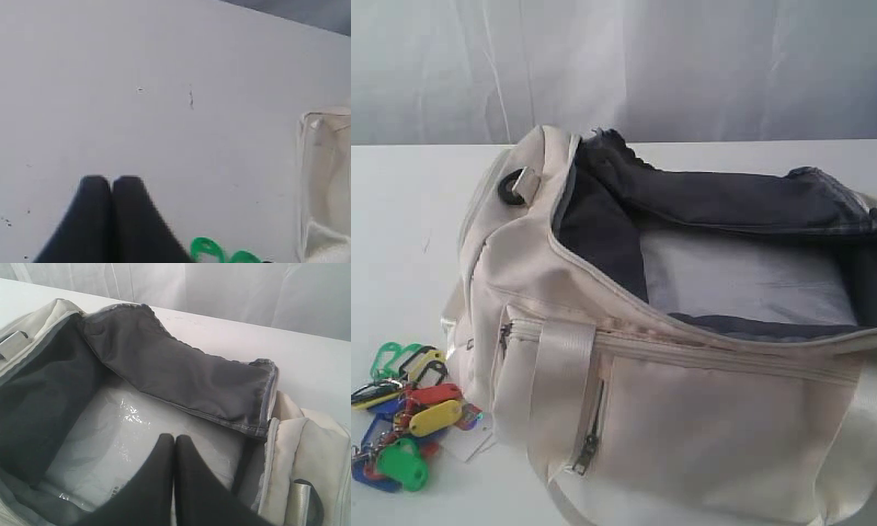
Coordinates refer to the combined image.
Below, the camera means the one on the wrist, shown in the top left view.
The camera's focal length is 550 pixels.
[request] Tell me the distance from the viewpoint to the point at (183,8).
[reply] 680 millimetres
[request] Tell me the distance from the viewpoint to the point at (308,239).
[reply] 377 millimetres
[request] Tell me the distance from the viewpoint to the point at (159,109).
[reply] 485 millimetres
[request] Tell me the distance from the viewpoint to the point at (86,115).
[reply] 443 millimetres
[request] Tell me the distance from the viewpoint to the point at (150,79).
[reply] 519 millimetres
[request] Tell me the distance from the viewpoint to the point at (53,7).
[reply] 578 millimetres
